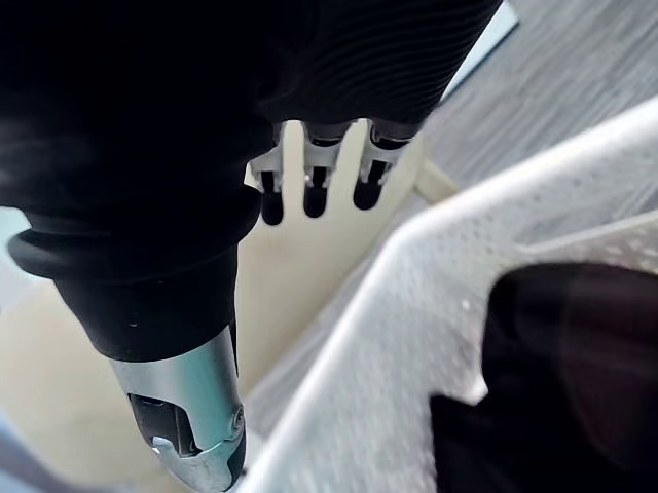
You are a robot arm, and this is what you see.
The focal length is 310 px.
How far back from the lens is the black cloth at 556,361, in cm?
16.2

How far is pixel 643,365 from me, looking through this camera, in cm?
13.2

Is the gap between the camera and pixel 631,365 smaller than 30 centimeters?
yes

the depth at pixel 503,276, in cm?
20.1

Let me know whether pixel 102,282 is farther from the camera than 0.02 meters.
yes

